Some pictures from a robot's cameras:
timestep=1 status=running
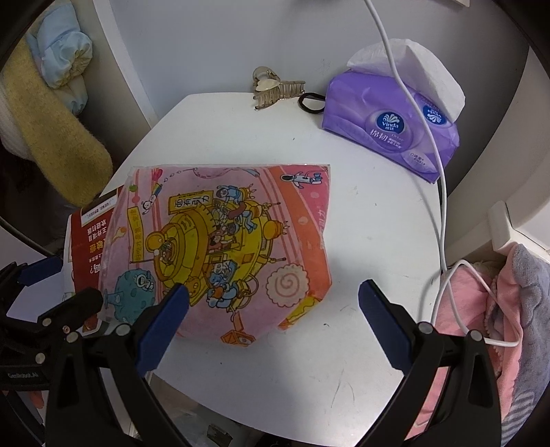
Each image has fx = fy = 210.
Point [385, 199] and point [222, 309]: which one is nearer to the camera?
Point [222, 309]
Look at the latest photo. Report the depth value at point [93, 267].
~154 mm
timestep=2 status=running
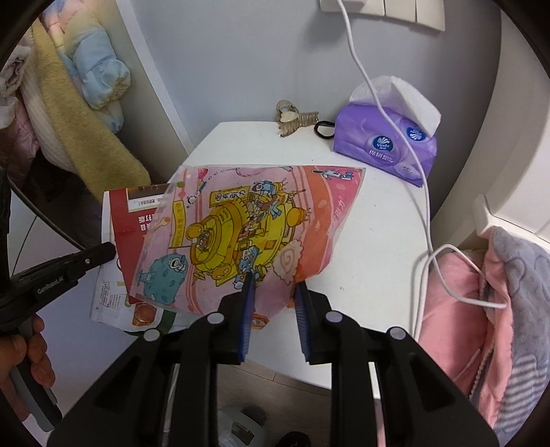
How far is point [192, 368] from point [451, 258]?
~290 mm
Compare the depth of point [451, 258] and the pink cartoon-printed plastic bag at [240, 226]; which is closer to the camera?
The pink cartoon-printed plastic bag at [240, 226]
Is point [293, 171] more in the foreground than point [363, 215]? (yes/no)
Yes
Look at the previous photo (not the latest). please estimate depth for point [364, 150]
~194 mm
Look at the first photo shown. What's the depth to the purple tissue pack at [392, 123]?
~151 mm
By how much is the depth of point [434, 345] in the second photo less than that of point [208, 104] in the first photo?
105 mm
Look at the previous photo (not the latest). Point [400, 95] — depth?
~135 mm
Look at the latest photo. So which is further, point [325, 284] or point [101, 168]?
Point [101, 168]
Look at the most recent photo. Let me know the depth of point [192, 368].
~49 mm
